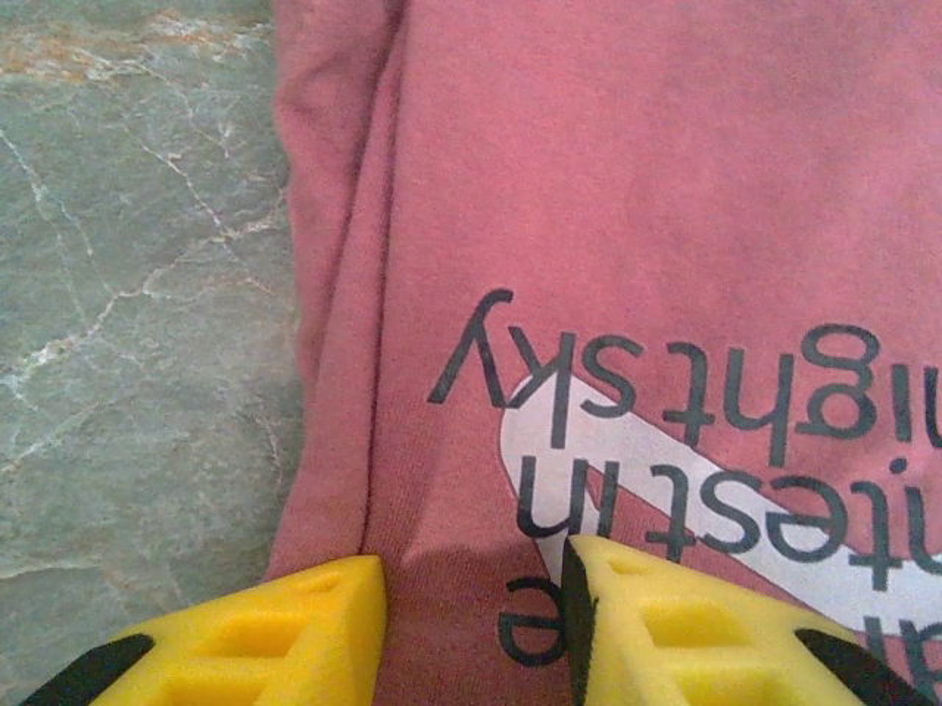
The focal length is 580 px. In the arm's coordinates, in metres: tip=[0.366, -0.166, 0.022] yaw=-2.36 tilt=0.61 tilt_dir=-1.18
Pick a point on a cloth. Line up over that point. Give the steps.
Cloth: pixel (620, 243)
Going straight down, the gripper lands at: (471, 568)
Gap right in the image: about 0.027 m
Gap up in the image: about 0.055 m
Image right, in the arm's axes = (cos(yaw), sin(yaw)) = (cos(-2.36), sin(-2.36)) = (-0.710, -0.704)
Image up, in the arm's axes = (-sin(yaw), cos(yaw)) = (0.704, -0.710)
Move = gap right * image right + gap up * image up = 0.027 * (-0.710, -0.704) + 0.055 * (0.704, -0.710) = (0.020, -0.058) m
Goal = tip + move = (0.366, -0.166) + (0.020, -0.058) = (0.386, -0.224) m
Distance to move = sqrt(0.020^2 + (-0.058)^2) = 0.061 m
Lined up already (within 0.02 m)? 0.061 >= 0.02, so no
